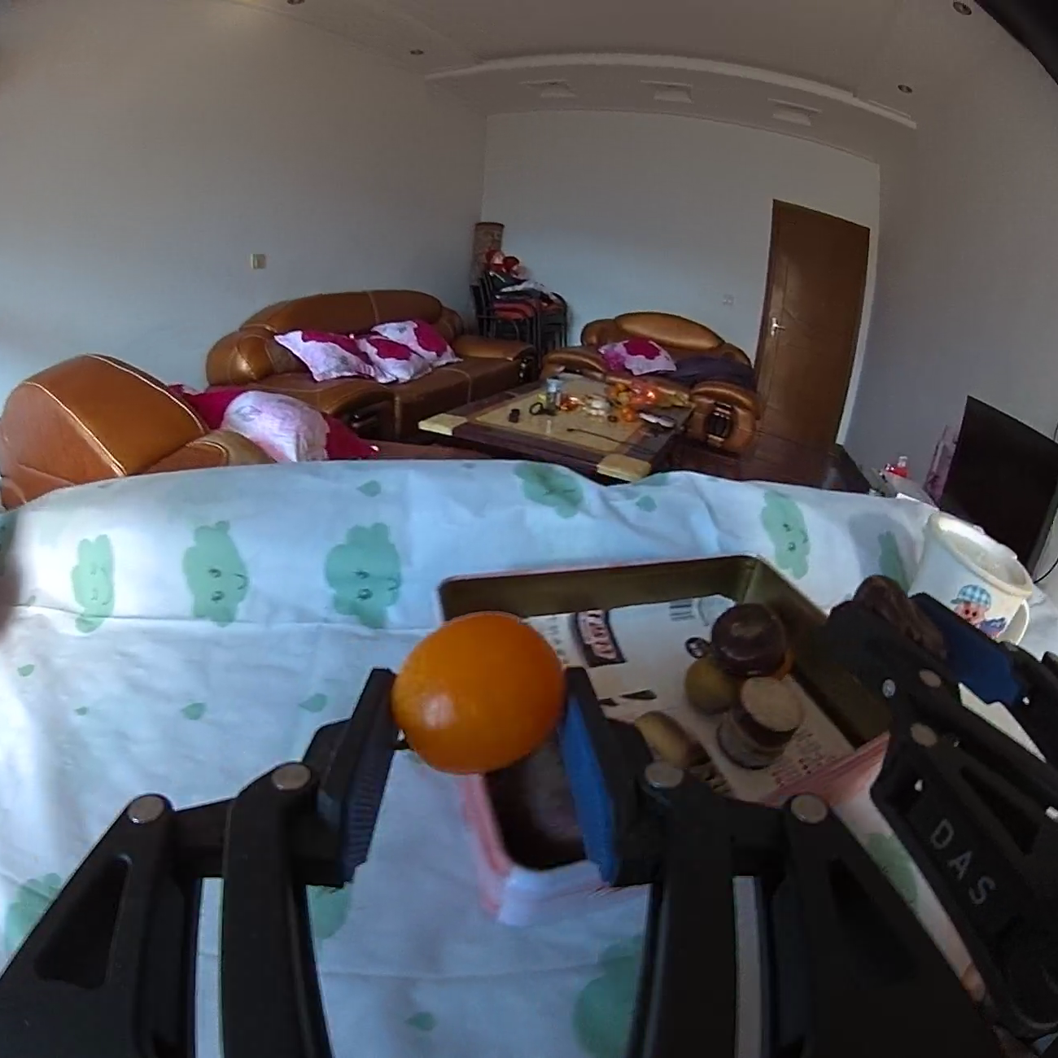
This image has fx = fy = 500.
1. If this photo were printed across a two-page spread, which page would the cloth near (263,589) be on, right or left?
left
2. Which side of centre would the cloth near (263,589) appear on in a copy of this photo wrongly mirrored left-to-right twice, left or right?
left
